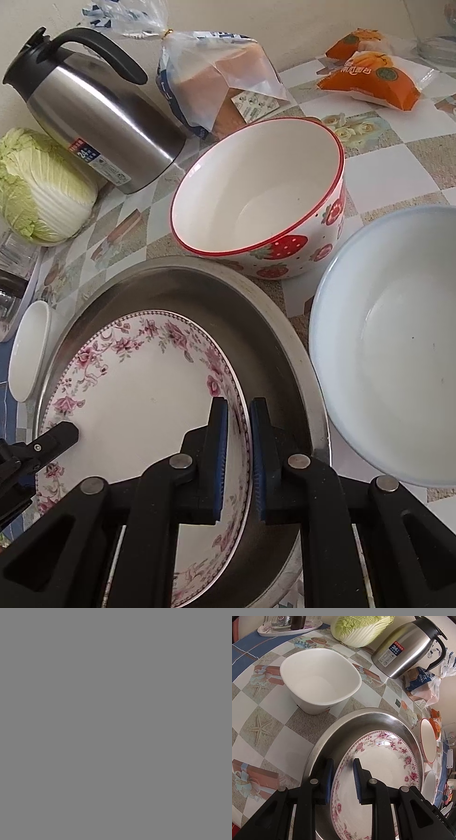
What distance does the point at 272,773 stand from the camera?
11.8 cm

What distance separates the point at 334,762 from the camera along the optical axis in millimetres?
104

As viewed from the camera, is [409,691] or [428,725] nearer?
[428,725]

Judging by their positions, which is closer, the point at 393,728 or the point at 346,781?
the point at 346,781

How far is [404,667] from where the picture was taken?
26.0cm

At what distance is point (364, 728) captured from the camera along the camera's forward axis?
0.129 meters

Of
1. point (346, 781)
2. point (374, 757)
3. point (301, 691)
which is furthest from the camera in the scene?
point (301, 691)

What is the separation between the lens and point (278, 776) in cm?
12.0

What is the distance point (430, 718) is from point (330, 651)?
1.362 ft

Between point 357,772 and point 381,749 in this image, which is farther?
point 381,749

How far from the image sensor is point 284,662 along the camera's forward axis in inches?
4.23

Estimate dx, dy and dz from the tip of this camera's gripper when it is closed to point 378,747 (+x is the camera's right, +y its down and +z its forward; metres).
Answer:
(0.052, -0.015, 0.020)

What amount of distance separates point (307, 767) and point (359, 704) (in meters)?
0.164

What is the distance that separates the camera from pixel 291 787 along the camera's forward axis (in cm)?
12.3

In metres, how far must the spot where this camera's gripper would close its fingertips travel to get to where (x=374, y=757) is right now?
0.049

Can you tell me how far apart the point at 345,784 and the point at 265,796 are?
12.6 cm

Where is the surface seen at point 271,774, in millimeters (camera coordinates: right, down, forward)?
(-107, 66, 116)

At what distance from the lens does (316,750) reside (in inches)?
3.72

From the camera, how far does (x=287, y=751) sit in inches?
5.37

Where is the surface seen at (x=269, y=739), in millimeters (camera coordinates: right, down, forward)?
(-112, 15, 130)

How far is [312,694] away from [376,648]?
38.0 cm

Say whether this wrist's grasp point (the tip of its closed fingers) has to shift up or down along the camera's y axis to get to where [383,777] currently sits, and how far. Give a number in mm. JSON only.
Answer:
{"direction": "down", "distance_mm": 34}

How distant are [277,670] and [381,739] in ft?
0.776

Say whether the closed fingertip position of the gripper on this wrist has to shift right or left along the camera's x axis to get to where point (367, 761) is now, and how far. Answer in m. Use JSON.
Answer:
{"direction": "right", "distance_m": 0.034}

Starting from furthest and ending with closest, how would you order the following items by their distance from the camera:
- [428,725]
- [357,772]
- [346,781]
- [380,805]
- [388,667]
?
[388,667], [428,725], [346,781], [357,772], [380,805]

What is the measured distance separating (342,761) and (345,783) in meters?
0.034

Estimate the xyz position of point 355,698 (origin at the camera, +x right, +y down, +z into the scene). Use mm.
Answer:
(24, -61, 214)
